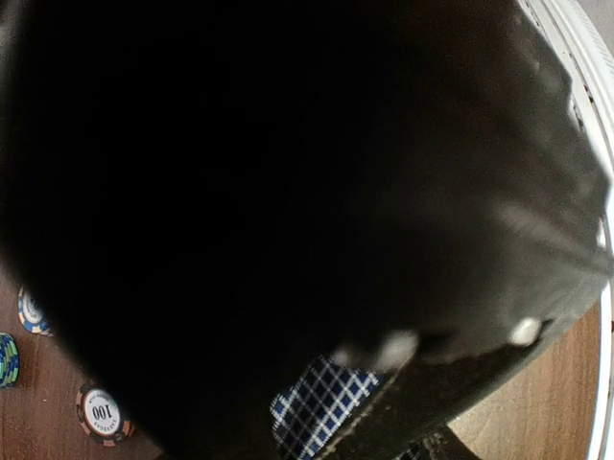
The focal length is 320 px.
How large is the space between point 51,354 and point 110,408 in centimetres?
6.6

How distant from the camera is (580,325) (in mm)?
151

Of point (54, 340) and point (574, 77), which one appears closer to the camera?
point (54, 340)

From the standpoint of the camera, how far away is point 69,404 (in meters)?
0.14

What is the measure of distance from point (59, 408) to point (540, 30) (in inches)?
21.00

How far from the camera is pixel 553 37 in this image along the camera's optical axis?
0.24 metres

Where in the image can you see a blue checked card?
(321,407)

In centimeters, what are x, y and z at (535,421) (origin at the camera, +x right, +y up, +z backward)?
(12.7, -10.4, -13.6)

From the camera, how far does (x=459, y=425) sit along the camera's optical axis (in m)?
0.14

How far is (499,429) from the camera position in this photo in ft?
0.45

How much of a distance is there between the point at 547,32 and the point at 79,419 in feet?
1.71

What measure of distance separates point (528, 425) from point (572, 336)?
0.06 metres

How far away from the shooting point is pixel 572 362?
5.68 inches

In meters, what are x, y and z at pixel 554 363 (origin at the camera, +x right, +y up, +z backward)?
(0.141, -0.073, -0.145)

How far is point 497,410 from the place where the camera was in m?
0.14

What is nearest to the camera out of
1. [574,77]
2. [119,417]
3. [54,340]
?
[119,417]

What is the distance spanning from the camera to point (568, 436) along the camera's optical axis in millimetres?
129

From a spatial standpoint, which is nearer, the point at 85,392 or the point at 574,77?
the point at 85,392
